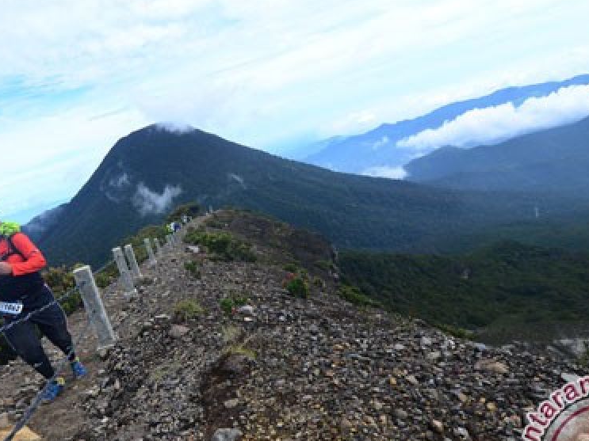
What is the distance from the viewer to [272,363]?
6.61 meters

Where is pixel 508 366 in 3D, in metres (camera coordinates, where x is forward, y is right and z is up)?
(6.80, 3.07, -2.18)

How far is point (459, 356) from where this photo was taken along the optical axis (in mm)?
7119

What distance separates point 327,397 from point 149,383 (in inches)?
117

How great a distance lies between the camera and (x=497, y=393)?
6048 millimetres

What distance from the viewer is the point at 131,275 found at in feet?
40.4

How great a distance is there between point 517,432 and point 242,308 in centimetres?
546

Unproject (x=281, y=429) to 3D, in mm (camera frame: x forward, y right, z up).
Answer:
(4992, -173, -2496)

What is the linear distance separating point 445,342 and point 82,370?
21.4 feet

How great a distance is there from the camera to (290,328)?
8.37 meters

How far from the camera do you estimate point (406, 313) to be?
72.6 meters

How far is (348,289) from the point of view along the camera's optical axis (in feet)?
69.3

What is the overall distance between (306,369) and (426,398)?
167 centimetres

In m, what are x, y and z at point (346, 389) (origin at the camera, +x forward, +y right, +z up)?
(5.92, 0.67, -2.34)

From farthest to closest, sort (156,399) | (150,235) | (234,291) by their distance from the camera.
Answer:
1. (150,235)
2. (234,291)
3. (156,399)

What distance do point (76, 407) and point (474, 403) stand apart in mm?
5863

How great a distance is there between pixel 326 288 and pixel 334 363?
11803 millimetres

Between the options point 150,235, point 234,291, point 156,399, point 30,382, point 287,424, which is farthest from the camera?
point 150,235

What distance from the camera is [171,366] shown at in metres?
6.96

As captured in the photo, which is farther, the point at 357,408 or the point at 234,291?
the point at 234,291

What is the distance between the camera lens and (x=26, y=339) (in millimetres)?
6130

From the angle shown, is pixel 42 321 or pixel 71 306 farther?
pixel 71 306

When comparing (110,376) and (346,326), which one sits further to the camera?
(346,326)
